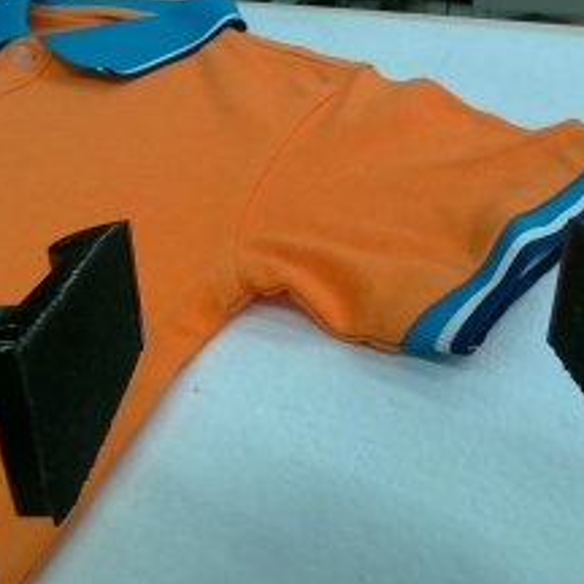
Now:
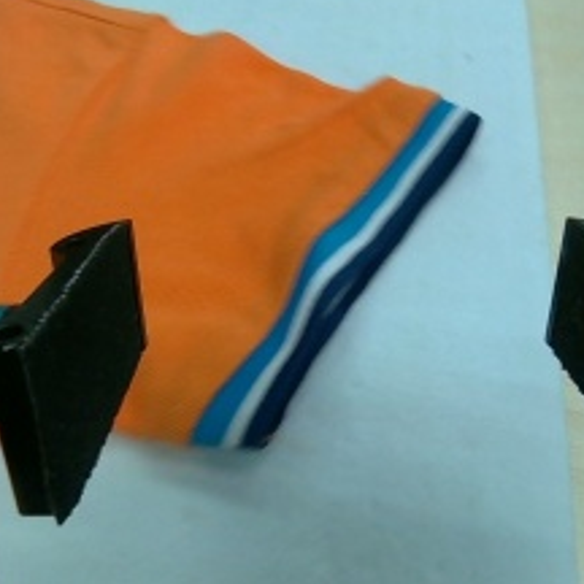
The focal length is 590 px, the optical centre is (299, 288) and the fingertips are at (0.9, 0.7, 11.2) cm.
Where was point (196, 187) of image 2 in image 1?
[400, 179]
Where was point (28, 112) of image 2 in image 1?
[259, 112]
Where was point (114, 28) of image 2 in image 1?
[329, 68]
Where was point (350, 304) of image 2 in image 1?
[543, 269]
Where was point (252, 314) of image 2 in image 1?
[455, 264]
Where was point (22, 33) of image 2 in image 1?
[254, 65]
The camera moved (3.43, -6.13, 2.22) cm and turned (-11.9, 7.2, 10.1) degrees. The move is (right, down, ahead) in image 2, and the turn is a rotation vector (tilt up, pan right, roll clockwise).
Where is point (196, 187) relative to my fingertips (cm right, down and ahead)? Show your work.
Match in image 1: (400, 179)
Lens distortion: small
With the camera's turn undone = (400, 179) rotated by (11.9, -7.2, -10.1) degrees = (296, 37)
Shift in y = 37 - 187 = -150 px
Pixels from centre = 37 - 288 = -251 px
Depth = (focal length · move down - pixels from centre · move ahead) / shift = (590 · (-6.13) - (-251) · 2.22) / (-150) = (-3616.7 - (-557.22)) / (-150) = -3059.48 / (-150) = 20.4 cm
Right of the camera = (x - centre x) · depth / focal length = (196 - 299) · 20.4 / 590 = -3.6 cm
Down from the camera = (y - centre y) · depth / focal length = (187 - 288) · 20.4 / 590 = -3.5 cm
Offset = (right, down, depth) - fingertips = (-3.6, -3.5, 20.4) - (0.9, 0.7, 11.2) = (-4.5, -4.2, 9.2) cm
Between the fingers? no
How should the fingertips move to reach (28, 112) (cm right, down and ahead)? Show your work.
Match in image 1: (259, 112)
Lens distortion: small
With the camera's turn undone = (259, 112) rotated by (11.9, -7.2, -10.1) degrees = (131, -19)
Shift in y = -19 - 112 = -131 px
Pixels from centre = -19 - 288 = -307 px
Depth = (focal length · move down - pixels from centre · move ahead) / shift = (590 · (-6.13) - (-307) · 2.22) / (-131) = (-3616.7 - (-681.54)) / (-131) = -2935.16 / (-131) = 22.4 cm
Right of the camera = (x - centre x) · depth / focal length = (28 - 299) · 22.4 / 590 = -10.3 cm
Down from the camera = (y - centre y) · depth / focal length = (112 - 288) · 22.4 / 590 = -6.7 cm
Offset = (right, down, depth) - fingertips = (-10.3, -6.7, 22.4) - (0.9, 0.7, 11.2) = (-11.2, -7.4, 11.2) cm
Between the fingers? no
